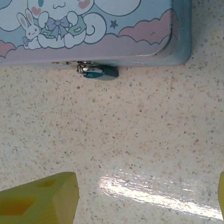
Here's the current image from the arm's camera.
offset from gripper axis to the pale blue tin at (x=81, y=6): 45mm left and 58mm up.
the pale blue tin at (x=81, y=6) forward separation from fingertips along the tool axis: 102mm.
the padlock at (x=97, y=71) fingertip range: 134mm.
